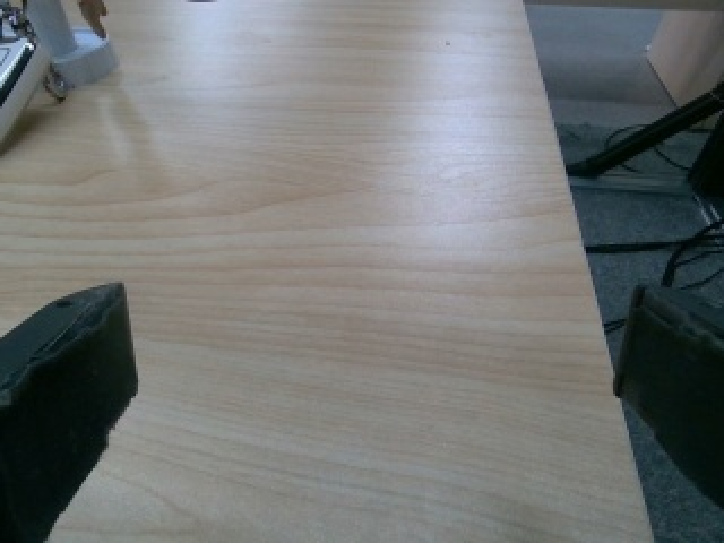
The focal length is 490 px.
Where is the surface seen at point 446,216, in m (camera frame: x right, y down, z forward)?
(0.033, -0.022, 0.193)

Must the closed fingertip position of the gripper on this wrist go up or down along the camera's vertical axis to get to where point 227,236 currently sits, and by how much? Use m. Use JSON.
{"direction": "up", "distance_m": 0.020}

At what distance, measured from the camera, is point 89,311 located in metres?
0.074

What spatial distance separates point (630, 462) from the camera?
0.126 metres

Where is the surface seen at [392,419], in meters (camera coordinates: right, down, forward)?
(0.008, 0.040, 0.132)

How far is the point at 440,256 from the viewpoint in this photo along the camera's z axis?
178 mm

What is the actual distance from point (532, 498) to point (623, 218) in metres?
1.269

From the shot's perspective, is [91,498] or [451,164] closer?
[91,498]

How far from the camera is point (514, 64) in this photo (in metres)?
0.295

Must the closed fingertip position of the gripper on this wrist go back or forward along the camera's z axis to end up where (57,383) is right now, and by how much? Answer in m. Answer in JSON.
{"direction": "back", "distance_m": 0.049}

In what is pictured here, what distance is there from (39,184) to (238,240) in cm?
10.1

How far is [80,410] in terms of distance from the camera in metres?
0.069

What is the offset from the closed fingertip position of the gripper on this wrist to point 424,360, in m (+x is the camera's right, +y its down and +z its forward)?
(0.016, 0.020, 0.033)

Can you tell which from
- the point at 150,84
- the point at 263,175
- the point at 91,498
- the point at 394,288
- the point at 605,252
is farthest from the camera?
the point at 605,252

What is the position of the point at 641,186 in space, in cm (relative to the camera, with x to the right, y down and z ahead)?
(71.7, -21.9, 130.3)

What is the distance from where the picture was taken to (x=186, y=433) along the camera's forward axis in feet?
0.419

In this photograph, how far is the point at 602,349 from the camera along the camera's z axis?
0.494ft

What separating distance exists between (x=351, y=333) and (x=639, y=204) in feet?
4.346

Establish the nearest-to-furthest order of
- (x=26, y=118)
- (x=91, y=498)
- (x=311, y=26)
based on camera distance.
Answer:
(x=91, y=498) < (x=26, y=118) < (x=311, y=26)

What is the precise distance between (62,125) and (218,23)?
0.507 feet

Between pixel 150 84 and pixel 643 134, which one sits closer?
pixel 150 84

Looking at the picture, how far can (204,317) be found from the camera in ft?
0.510

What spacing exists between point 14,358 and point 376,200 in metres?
0.155

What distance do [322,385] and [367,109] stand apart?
0.164 metres

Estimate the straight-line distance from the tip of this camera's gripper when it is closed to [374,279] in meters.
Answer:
0.057

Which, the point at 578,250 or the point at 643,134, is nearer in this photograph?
the point at 578,250

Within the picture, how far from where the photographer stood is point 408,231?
187 mm
